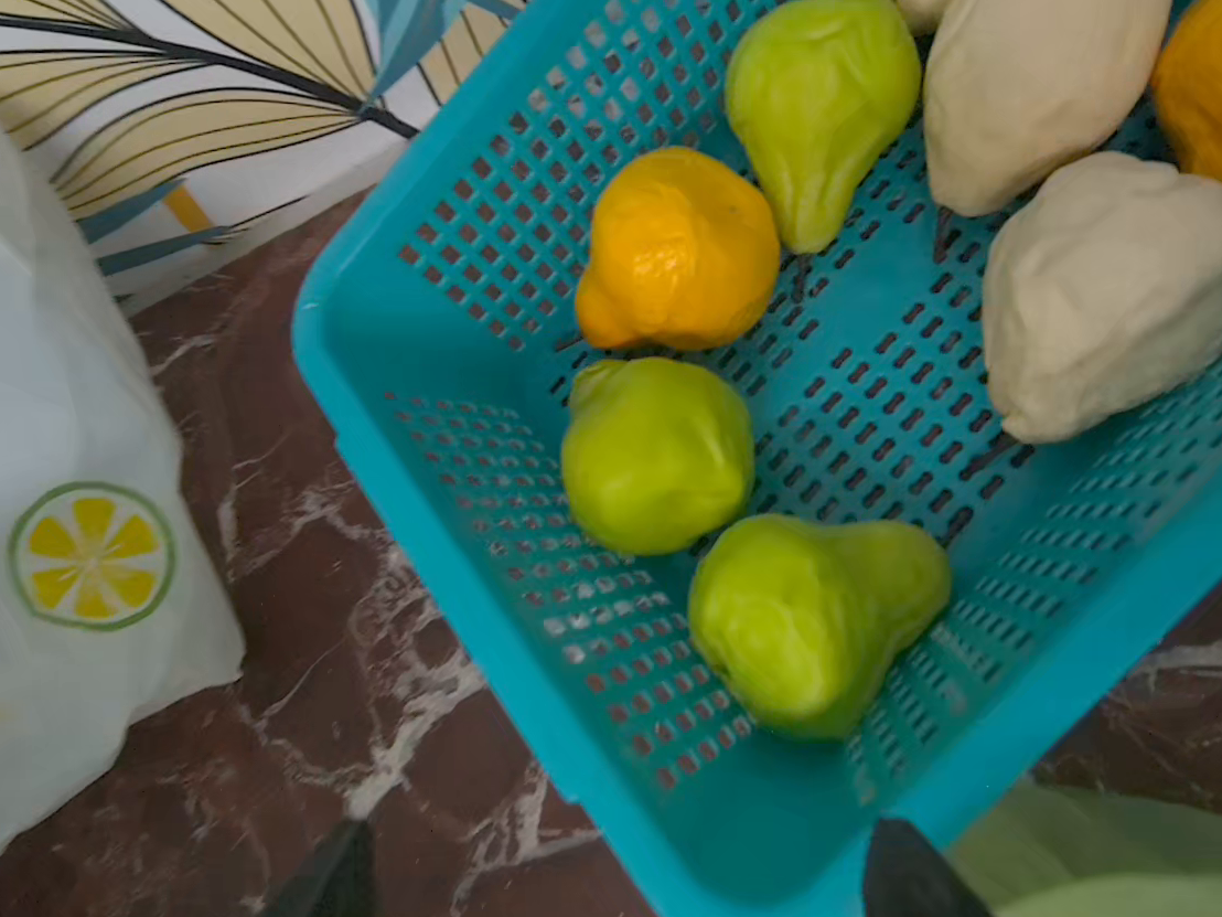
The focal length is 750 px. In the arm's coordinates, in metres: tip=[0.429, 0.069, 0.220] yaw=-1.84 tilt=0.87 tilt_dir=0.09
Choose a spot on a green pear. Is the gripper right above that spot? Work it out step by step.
Green pear: pixel (812, 601)
Where the gripper would land: (800, 779)
Offset right in the image ~ 0.008 m
Offset up in the image ~ 0.047 m
Image right, in the arm's axes = (cos(yaw), sin(yaw)) = (cos(-1.84), sin(-1.84)) = (-0.266, -0.964)
Image up, in the arm's axes = (-sin(yaw), cos(yaw)) = (0.964, -0.266)
Move = offset right * image right + offset up * image up = 0.008 * (-0.266, -0.964) + 0.047 * (0.964, -0.266) = (0.043, -0.020) m
New position = tip + move = (0.429, 0.069) + (0.043, -0.020) = (0.472, 0.049) m
Length of the move = sqrt(0.043**2 + (-0.020)**2) = 0.047 m
Lined up (within 0.02 m)? 0.047 >= 0.02, so no
